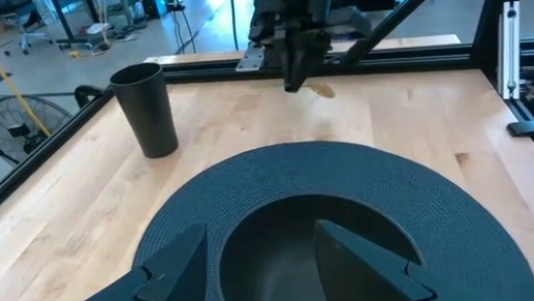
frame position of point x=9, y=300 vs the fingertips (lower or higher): lower
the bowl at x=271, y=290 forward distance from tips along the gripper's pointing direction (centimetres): 15
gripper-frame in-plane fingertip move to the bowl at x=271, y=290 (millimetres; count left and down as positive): (-29, 145)
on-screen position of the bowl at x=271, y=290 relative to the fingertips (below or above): below
